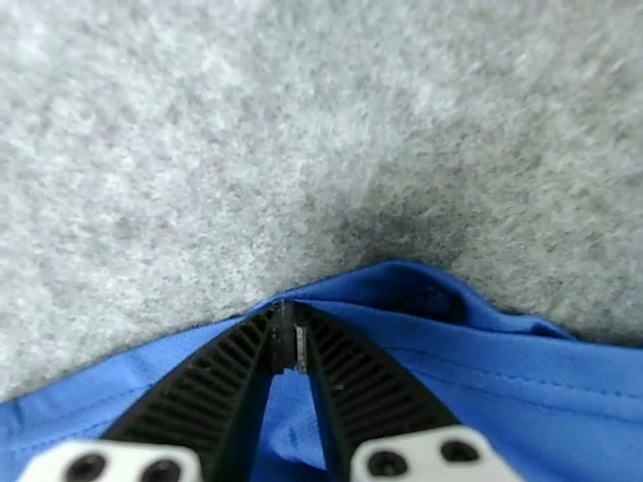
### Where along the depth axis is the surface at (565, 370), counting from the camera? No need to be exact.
16 centimetres.

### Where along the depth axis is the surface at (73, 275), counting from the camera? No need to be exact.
19 centimetres.

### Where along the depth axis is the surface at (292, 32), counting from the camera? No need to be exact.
14 centimetres.

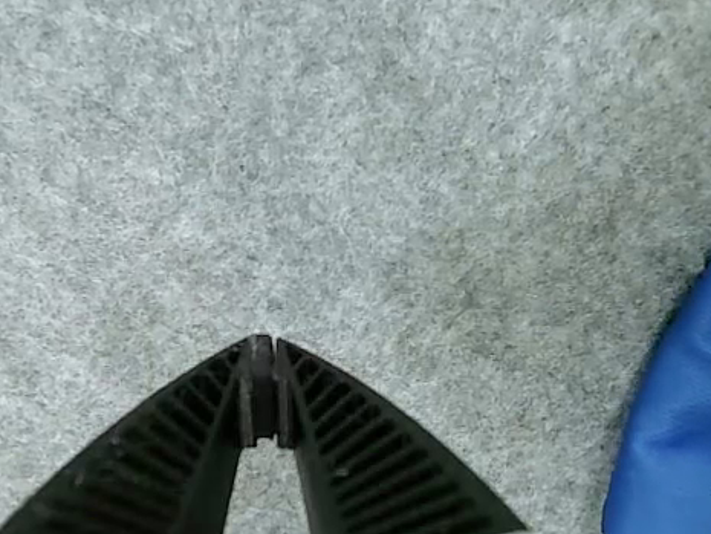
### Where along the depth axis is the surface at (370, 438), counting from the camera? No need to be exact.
10 centimetres.

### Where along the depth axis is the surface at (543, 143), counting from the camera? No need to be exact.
18 centimetres.

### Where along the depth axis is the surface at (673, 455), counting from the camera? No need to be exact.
20 centimetres.

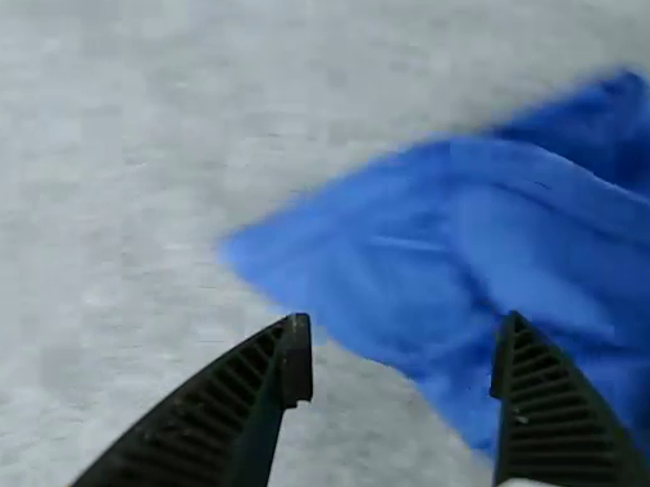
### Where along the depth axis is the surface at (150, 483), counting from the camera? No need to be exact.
8 centimetres.

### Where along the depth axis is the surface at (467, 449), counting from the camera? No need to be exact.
26 centimetres.

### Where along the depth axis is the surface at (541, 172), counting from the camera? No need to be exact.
21 centimetres.

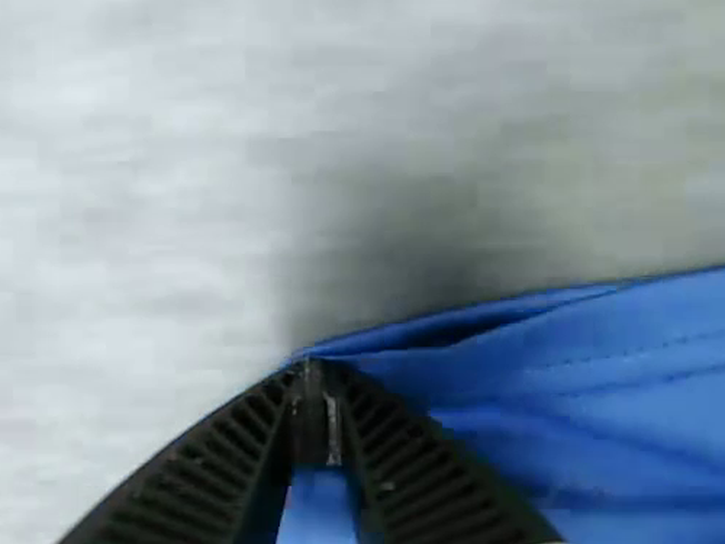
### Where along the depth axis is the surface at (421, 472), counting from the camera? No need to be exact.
10 centimetres.

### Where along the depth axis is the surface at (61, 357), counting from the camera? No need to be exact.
12 centimetres.

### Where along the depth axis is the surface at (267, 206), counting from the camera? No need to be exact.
10 centimetres.

